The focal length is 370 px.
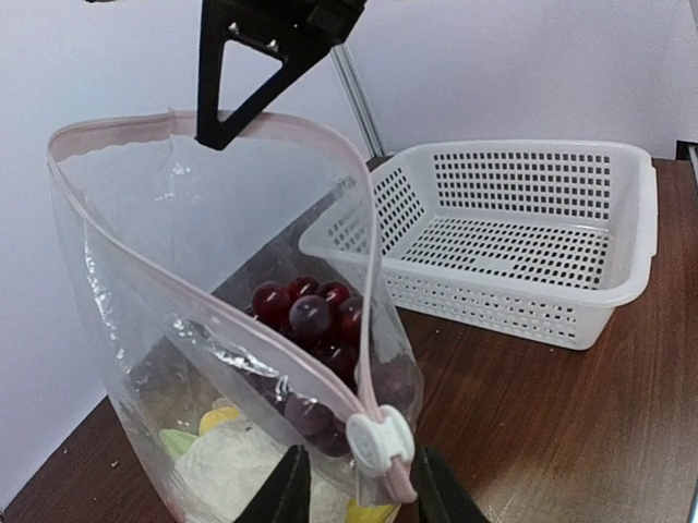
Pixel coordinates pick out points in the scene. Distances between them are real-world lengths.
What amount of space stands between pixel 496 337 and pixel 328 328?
23.2 centimetres

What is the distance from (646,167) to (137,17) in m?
0.773

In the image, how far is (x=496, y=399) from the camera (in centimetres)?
28.4

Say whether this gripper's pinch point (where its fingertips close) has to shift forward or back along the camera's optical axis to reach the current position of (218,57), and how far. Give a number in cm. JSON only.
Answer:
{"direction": "forward", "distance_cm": 5.3}

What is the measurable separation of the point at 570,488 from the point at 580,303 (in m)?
0.134

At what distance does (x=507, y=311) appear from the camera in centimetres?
29.5

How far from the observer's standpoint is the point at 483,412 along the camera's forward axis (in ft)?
0.917

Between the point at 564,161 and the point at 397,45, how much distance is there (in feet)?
1.666

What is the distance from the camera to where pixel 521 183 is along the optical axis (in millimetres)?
432

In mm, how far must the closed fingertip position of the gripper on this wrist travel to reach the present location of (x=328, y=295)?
98

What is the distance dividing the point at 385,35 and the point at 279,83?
0.690 metres

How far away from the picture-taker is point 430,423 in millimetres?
291

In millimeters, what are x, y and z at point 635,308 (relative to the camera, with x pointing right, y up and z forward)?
(270, -35, 287)

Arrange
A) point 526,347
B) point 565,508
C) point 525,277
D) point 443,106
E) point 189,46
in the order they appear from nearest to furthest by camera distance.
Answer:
point 565,508 → point 526,347 → point 525,277 → point 189,46 → point 443,106

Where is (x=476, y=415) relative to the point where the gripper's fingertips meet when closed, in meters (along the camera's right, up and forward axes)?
(0.097, -0.066, 0.187)

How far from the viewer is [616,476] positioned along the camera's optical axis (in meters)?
0.188

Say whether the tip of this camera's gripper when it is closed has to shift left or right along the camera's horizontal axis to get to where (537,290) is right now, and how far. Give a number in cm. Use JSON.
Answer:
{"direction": "right", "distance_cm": 11.9}

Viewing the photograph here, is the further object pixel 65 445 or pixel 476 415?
pixel 65 445

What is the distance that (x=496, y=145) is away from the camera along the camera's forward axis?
0.432 metres

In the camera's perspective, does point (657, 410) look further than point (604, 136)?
No

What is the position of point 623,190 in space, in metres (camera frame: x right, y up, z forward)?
(0.302, 0.094, 0.337)

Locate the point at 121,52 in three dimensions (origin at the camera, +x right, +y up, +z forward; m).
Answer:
(-0.399, 0.371, 0.453)

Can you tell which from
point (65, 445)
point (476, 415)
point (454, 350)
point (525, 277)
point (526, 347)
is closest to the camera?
point (476, 415)

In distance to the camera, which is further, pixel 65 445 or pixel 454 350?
pixel 65 445

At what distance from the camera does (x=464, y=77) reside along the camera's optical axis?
65.7cm

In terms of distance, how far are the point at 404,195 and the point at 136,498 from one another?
1.729ft

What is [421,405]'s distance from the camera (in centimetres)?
30.4
